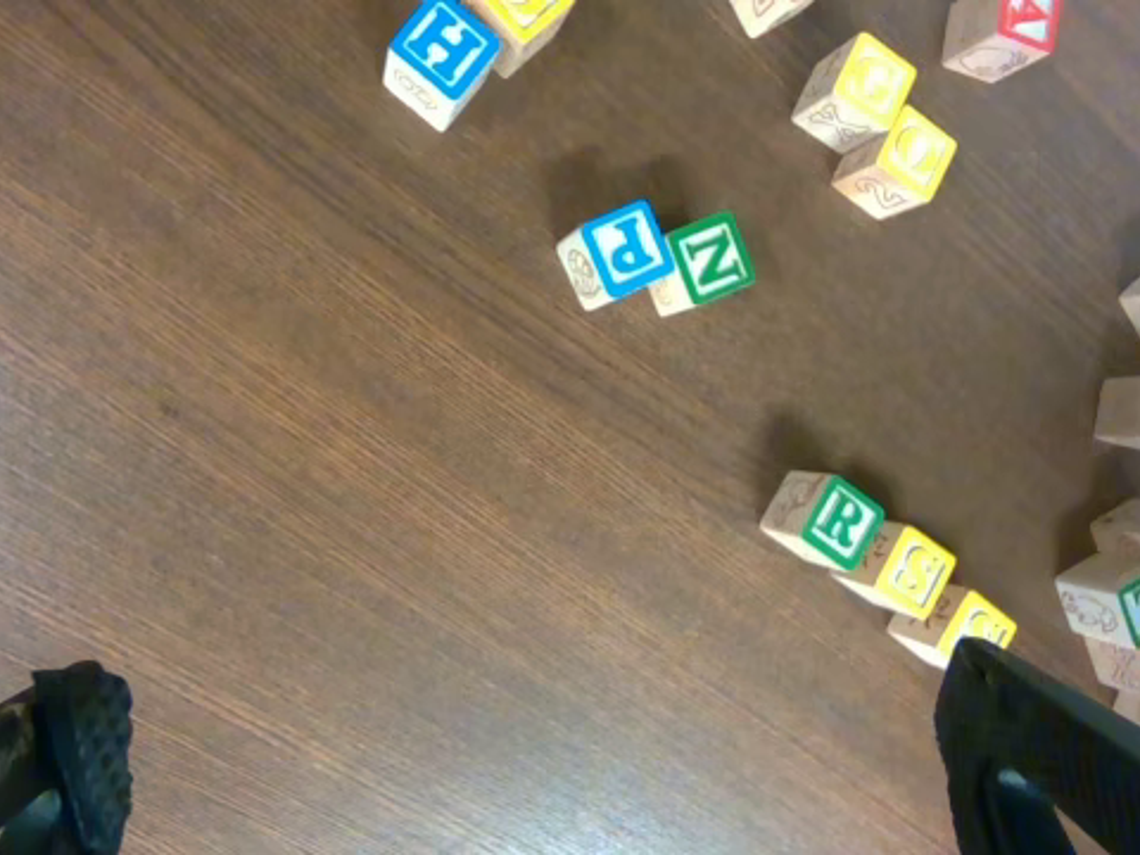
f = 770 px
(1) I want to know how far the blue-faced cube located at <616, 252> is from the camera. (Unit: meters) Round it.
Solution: 0.29
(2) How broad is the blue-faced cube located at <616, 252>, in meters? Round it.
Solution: 0.04
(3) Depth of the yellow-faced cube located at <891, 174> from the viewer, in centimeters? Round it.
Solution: 32
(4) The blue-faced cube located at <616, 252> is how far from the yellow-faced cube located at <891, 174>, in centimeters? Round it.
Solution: 13
